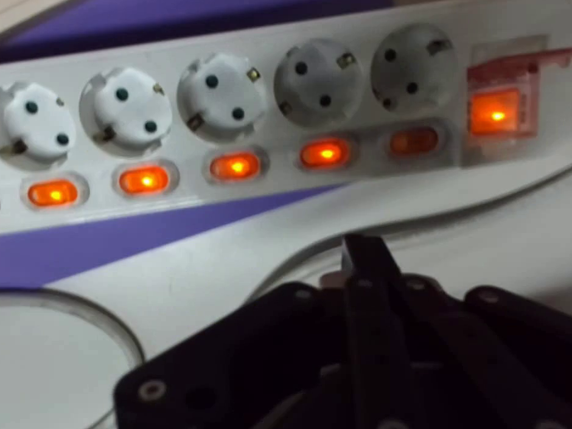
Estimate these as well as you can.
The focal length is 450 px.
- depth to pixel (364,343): 9 centimeters
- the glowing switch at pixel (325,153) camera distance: 21 centimeters
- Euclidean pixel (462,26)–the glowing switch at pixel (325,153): 8 centimeters
